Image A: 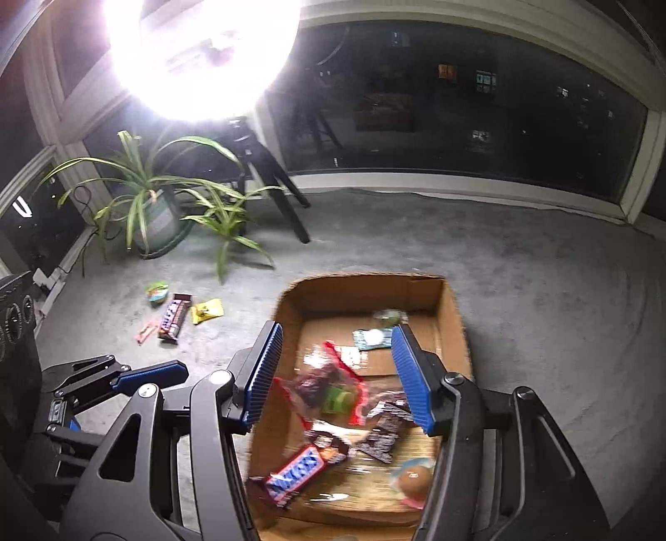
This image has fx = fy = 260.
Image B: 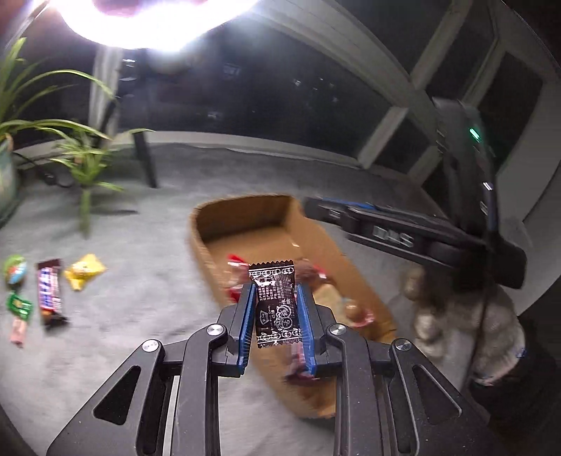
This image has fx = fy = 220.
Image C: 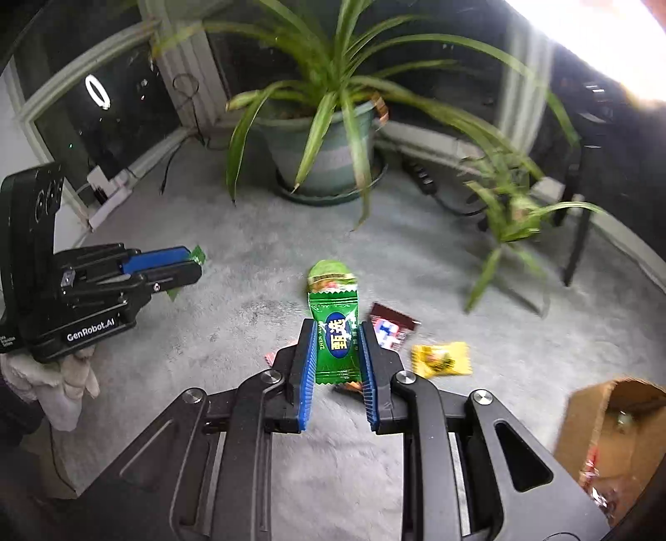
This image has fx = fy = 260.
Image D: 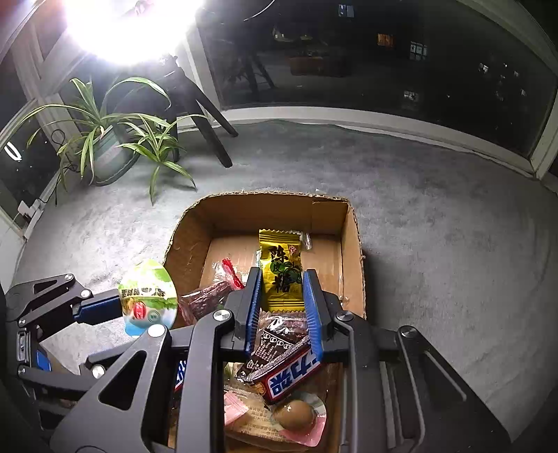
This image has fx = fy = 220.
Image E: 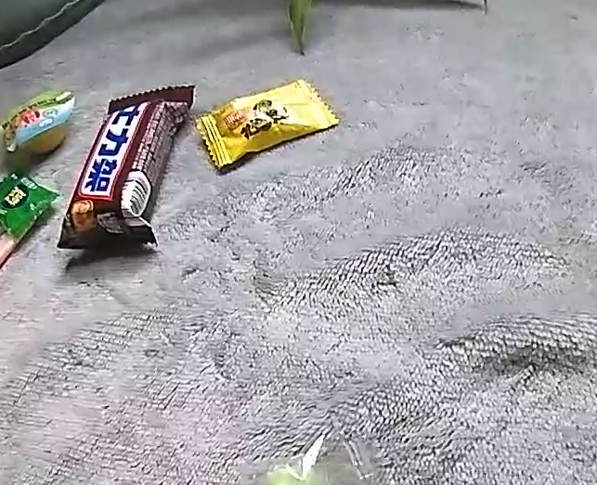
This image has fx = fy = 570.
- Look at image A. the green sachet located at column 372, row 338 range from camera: 26.4 cm
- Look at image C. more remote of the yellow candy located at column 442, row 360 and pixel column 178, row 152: pixel column 178, row 152
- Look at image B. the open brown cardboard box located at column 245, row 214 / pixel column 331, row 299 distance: 16.2 cm
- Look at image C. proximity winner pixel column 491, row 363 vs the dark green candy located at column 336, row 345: the dark green candy located at column 336, row 345
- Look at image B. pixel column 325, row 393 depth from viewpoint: 18.6 cm
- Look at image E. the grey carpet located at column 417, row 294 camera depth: 16.1 cm
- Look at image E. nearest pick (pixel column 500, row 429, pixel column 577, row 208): pixel column 500, row 429
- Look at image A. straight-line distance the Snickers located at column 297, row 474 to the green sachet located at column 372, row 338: 16.1 cm
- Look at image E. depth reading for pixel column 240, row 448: 14.5 cm
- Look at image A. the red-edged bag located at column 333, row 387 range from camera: 21.2 cm
